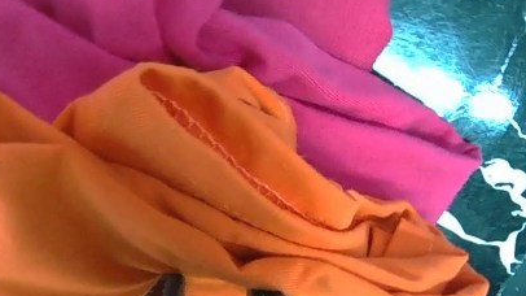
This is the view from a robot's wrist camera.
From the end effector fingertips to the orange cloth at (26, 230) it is 54 millimeters.
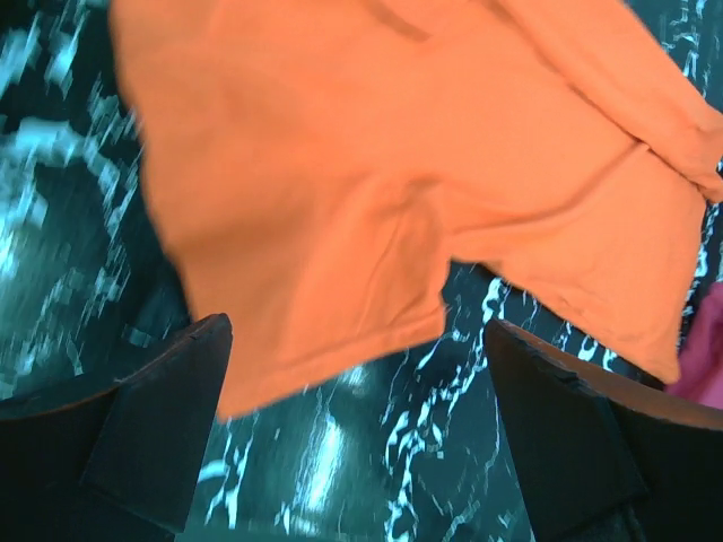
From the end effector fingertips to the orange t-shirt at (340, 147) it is 152 millimeters.
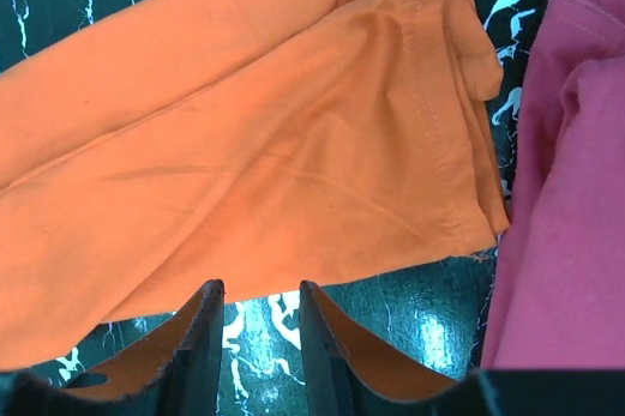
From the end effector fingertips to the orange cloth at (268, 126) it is 109 millimeters.
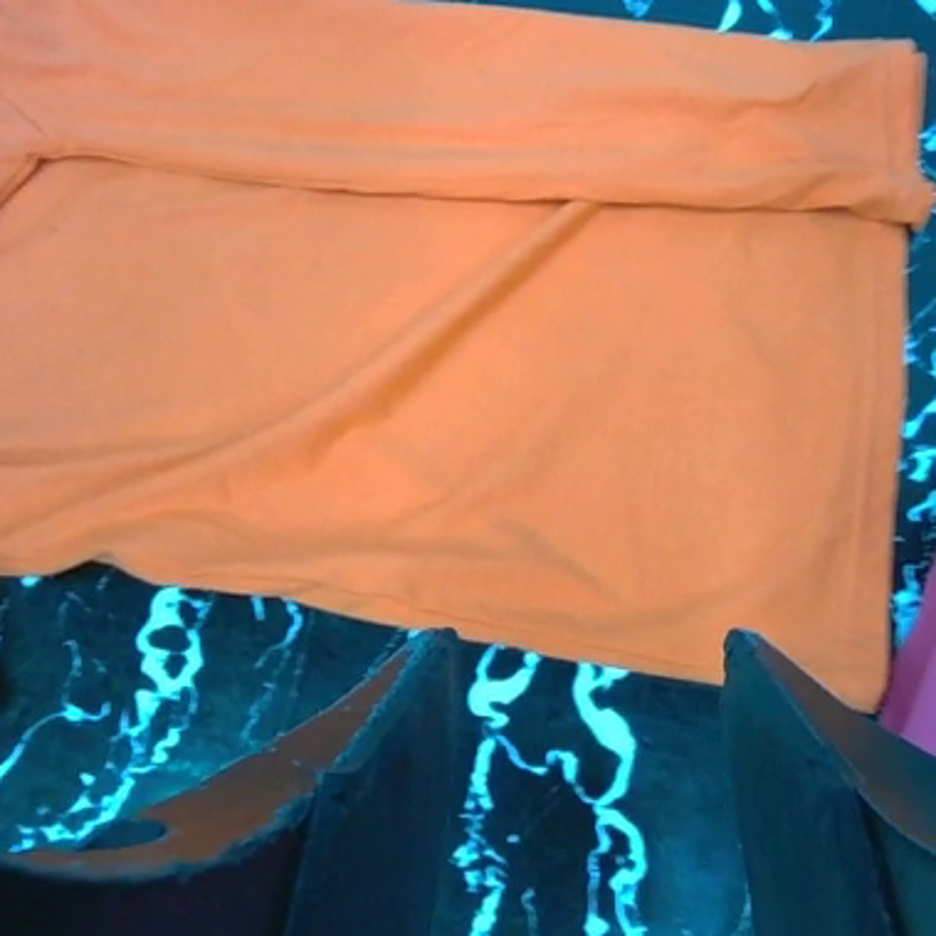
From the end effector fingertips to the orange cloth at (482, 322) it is 292 millimeters.
